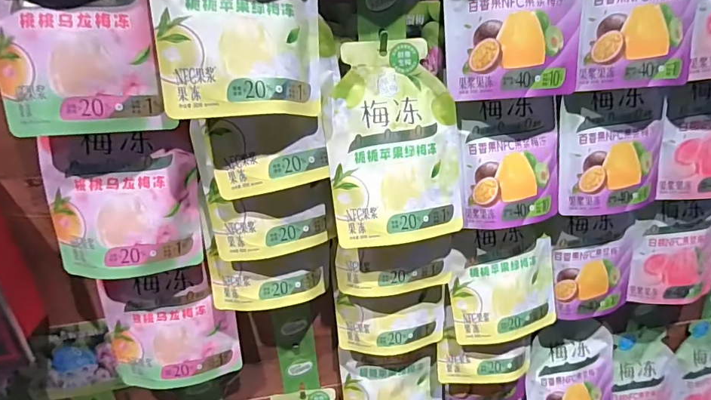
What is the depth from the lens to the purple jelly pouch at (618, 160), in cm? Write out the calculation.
Edges: (612, 90), (612, 214)
Actual size parallel to the image plane ≈ 13.5 cm
Apparent size = 214 − 90 = 124 px
Focal length ≈ 430 px
Distance from the camera = focal length × actual size / apparent size = 430 × 13.5 / 124 = 46.8 cm
